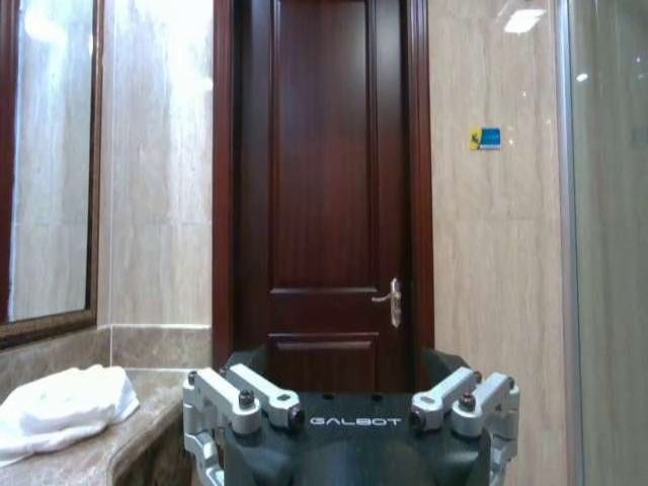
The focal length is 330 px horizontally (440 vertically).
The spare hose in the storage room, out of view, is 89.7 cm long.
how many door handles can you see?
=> There is one door handle.
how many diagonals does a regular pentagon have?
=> five
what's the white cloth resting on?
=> the stone counter
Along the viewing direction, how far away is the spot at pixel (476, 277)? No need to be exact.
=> about 1.2 m
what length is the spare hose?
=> The spare hose is 89.7 cm long.
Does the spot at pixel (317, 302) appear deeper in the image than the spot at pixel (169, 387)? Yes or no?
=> yes
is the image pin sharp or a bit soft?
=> a bit soft
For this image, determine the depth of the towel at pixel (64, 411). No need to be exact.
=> about 0.7 m
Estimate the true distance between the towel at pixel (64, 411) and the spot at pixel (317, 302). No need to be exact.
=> about 0.8 m
